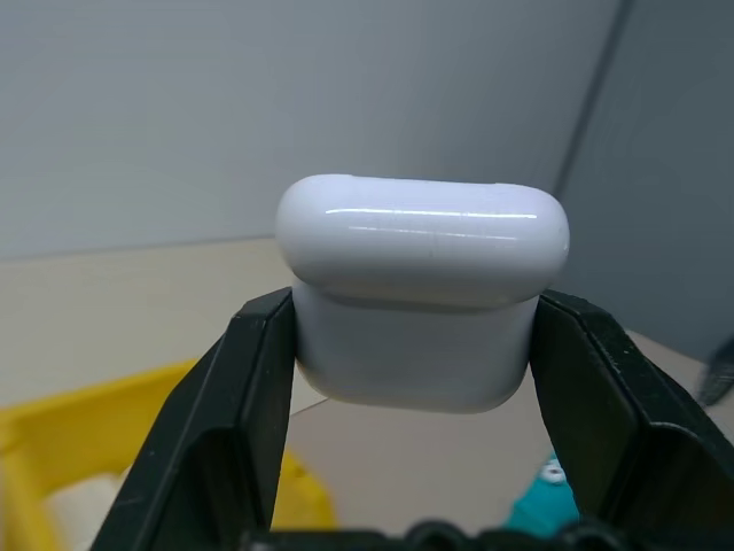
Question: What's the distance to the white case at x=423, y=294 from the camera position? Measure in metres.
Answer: 0.079

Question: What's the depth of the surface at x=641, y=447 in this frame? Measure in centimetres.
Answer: 6.0

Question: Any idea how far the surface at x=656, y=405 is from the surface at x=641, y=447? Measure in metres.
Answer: 0.006

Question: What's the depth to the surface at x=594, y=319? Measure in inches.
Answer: 3.0

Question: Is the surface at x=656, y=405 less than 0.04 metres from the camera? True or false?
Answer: false

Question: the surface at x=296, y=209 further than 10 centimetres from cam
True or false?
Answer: false

